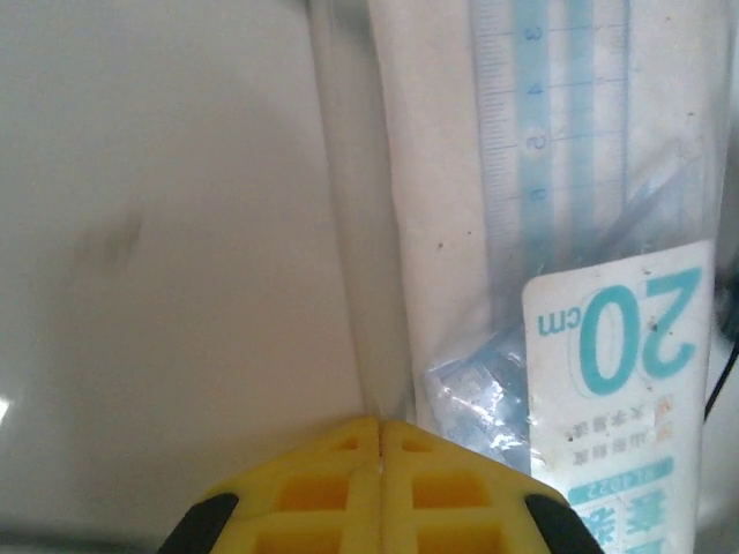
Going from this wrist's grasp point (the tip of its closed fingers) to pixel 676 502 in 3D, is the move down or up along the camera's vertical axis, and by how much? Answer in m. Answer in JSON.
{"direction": "down", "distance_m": 0.021}

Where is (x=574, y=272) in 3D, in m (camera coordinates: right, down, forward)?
(0.041, -0.001, 0.090)

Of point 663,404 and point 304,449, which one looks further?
point 663,404

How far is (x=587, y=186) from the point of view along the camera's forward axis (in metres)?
0.10

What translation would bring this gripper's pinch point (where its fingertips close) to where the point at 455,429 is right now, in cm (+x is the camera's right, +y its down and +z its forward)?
(1.7, -0.3, 0.1)

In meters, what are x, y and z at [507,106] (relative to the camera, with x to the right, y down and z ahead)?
(0.026, -0.032, 0.085)

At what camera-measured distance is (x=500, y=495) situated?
0.210ft

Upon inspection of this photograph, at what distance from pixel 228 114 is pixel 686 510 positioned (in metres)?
0.14

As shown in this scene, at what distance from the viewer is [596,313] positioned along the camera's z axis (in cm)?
9.3

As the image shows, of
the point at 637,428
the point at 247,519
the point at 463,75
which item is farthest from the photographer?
the point at 637,428

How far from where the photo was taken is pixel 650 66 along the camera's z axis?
0.09 metres

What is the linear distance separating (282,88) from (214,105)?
11 millimetres

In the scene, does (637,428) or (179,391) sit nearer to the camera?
(179,391)

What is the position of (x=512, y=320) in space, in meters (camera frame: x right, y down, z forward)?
(0.030, 0.008, 0.094)

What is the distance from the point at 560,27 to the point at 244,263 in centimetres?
7.3

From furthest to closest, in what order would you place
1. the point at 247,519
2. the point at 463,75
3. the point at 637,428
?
1. the point at 637,428
2. the point at 463,75
3. the point at 247,519

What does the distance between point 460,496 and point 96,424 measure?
61mm

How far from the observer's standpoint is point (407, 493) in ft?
0.21

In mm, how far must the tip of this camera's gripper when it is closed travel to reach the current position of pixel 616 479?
59

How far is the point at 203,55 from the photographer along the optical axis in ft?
0.23

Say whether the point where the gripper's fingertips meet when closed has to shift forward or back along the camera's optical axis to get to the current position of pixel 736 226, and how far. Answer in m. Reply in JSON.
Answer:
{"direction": "forward", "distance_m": 0.026}

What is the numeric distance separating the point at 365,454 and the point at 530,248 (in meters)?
0.05

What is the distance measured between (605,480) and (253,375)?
3.29 inches

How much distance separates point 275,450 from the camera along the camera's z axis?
0.09m

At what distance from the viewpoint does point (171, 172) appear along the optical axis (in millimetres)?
71

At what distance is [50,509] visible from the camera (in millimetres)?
75

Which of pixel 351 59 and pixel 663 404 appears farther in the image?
pixel 663 404
